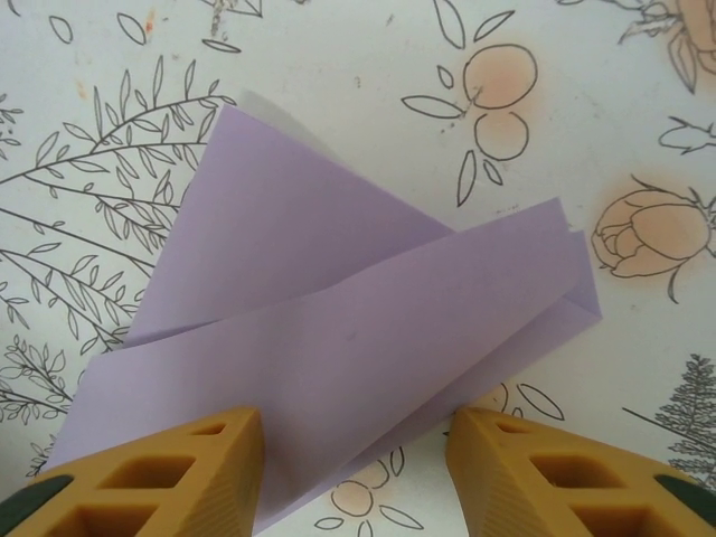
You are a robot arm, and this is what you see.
| camera-to-spot at pixel (568, 215) distance | 8.0 centimetres. |
| camera-to-spot at pixel (684, 488) distance | 6.1 centimetres. |
| depth to the spot at pixel (157, 347) | 9.6 centimetres. |
| the spot at pixel (342, 479) camera range | 9.8 centimetres. |
| depth of the spot at pixel (453, 119) | 8.0 centimetres. |
